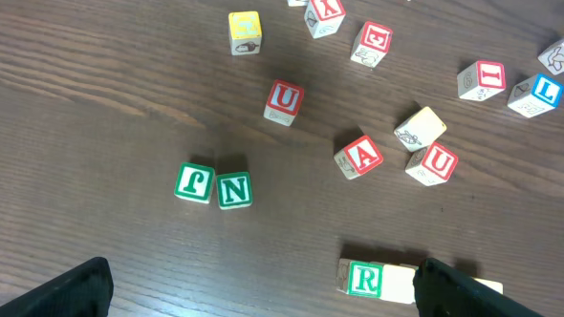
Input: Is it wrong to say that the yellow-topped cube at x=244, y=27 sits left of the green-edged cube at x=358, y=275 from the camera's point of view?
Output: no
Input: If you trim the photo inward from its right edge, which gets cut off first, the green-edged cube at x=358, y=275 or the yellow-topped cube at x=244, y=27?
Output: the green-edged cube
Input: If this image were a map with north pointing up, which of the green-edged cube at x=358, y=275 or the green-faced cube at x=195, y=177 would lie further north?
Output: the green-faced cube
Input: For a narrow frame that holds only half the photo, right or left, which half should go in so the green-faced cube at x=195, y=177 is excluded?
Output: right
